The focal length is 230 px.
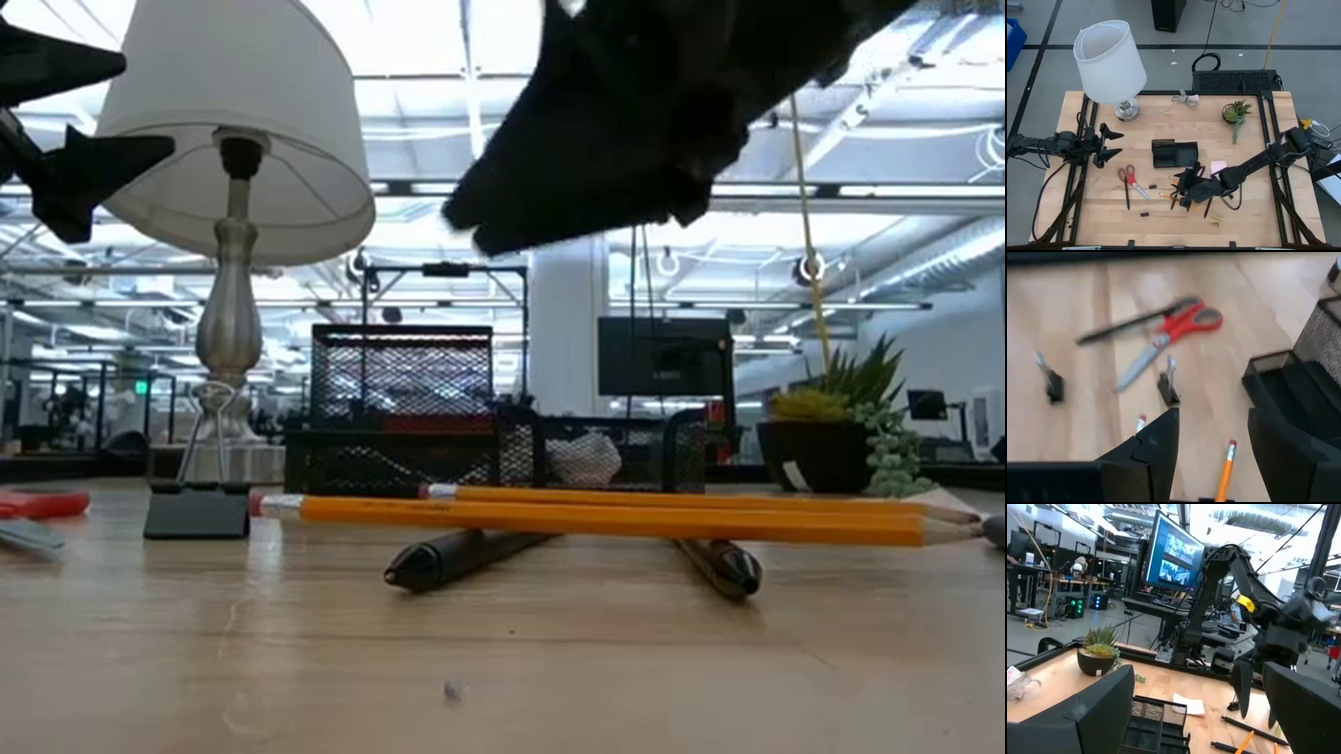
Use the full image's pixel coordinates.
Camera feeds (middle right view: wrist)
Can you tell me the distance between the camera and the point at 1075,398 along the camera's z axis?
245mm

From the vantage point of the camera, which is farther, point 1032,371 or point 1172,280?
point 1172,280

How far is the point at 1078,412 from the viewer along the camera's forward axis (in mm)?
236

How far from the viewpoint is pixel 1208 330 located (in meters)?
0.308

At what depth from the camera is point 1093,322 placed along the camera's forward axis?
319mm

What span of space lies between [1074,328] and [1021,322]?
2.92 inches

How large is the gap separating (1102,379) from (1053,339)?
0.098m

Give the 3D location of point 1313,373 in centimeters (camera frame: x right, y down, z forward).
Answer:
(13.6, -0.3, 20.7)

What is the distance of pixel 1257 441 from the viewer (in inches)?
3.54

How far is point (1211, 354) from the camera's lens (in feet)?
0.924

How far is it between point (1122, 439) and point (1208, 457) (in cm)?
8.3

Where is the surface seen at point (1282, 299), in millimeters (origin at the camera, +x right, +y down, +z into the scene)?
(178, -127, 353)

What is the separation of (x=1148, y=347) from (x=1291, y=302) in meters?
0.244

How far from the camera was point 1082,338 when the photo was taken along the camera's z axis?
0.297 m

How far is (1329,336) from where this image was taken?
183 millimetres

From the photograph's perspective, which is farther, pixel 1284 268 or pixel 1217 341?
pixel 1284 268

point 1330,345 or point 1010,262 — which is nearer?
point 1330,345
